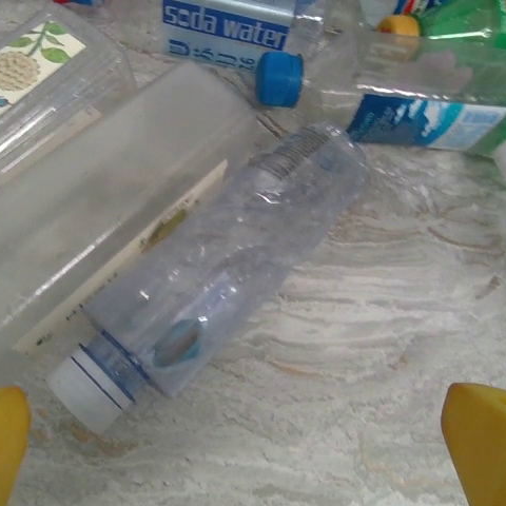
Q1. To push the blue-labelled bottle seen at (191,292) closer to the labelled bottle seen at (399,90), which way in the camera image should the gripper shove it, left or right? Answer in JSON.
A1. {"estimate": "right"}

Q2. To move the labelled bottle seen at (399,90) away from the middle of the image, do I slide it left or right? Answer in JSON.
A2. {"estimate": "right"}

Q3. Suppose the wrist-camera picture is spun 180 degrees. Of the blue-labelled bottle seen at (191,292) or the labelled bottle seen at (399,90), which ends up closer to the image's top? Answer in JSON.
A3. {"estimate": "the blue-labelled bottle"}

